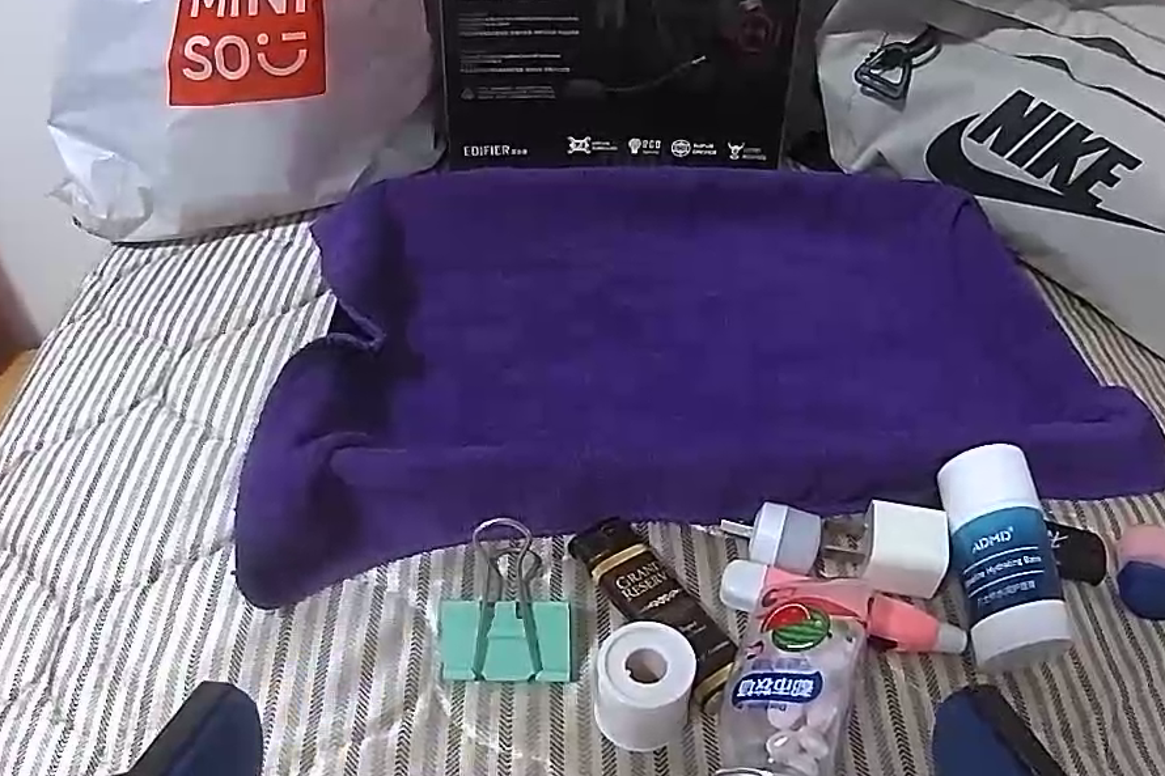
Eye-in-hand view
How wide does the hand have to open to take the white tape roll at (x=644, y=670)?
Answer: It's about 2.8 cm across.
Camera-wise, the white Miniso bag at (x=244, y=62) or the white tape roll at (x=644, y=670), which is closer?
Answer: The white tape roll is nearer the lens.
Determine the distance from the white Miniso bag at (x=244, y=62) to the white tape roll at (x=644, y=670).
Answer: Just about 34.7 cm.
